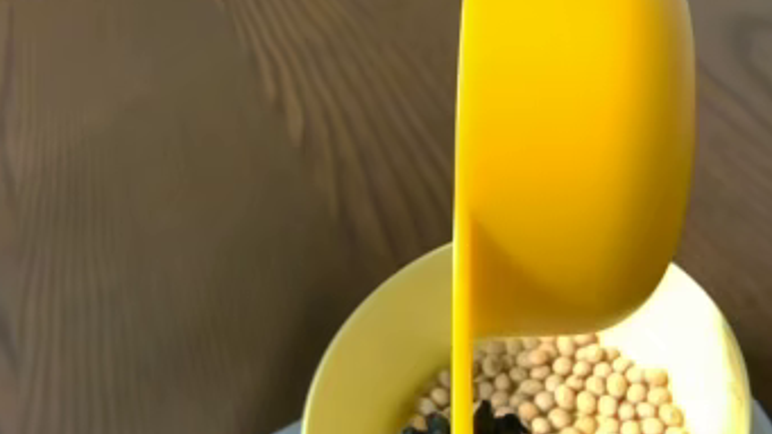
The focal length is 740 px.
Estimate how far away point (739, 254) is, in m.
0.307
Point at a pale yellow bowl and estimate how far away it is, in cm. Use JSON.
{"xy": [388, 353], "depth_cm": 23.6}
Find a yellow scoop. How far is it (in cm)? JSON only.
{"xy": [578, 62], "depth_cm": 9.2}
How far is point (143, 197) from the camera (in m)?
0.451
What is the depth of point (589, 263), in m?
0.098
